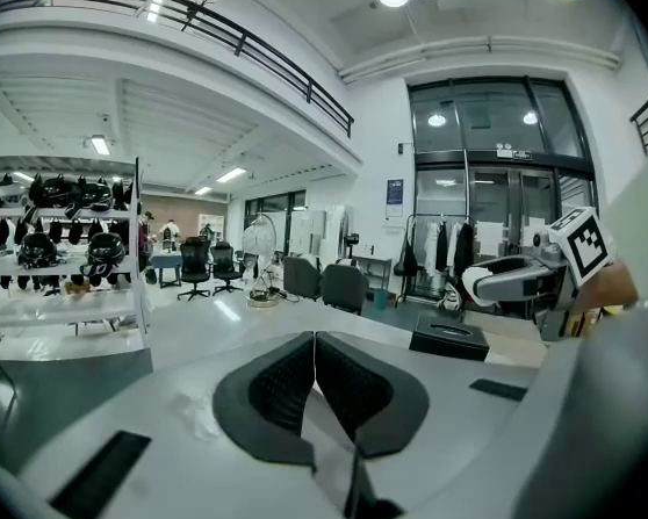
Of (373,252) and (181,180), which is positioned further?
(181,180)

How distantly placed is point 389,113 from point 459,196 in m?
2.047

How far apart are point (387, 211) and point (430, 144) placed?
1605 mm

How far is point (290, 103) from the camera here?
159.3cm

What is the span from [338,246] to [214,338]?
2860mm

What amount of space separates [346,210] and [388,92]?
2686 mm

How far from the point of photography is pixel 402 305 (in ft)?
9.162

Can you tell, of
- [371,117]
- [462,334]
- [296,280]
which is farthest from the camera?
[371,117]

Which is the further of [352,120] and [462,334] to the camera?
[352,120]

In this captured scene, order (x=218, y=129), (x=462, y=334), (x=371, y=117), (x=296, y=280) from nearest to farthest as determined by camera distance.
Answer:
(x=462, y=334)
(x=296, y=280)
(x=218, y=129)
(x=371, y=117)

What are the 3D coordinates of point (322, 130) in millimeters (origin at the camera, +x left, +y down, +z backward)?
(-1, -1860, -2177)

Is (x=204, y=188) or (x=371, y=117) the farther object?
(x=204, y=188)

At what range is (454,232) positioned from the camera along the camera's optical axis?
2.179 m

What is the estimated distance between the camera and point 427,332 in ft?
1.370

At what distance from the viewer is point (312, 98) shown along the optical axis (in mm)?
2175

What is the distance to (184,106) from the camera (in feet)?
4.300

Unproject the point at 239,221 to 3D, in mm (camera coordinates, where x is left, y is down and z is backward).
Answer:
(2343, -1061, -4507)

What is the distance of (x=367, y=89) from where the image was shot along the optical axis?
2816 millimetres

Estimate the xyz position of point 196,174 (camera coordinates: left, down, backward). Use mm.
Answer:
(3206, -2137, -3521)

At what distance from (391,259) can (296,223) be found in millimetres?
2035

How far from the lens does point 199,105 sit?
1371 mm

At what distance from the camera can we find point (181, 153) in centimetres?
240.2

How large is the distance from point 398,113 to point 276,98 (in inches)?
96.74
